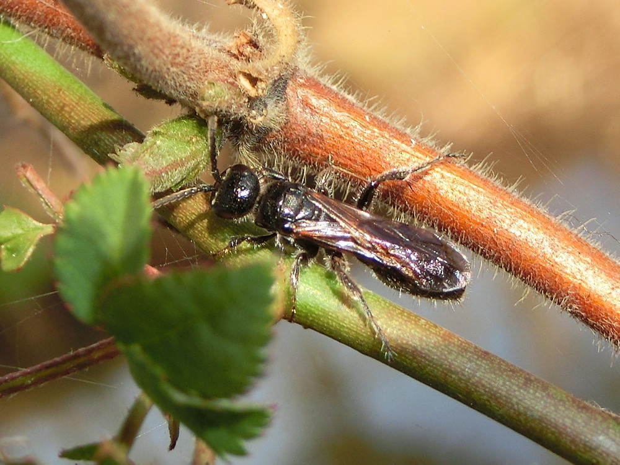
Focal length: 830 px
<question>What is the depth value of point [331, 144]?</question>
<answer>About 1in.</answer>
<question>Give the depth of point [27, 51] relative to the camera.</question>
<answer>It's about 1in away.</answer>
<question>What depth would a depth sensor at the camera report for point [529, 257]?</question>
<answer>Estimated at 1in.</answer>
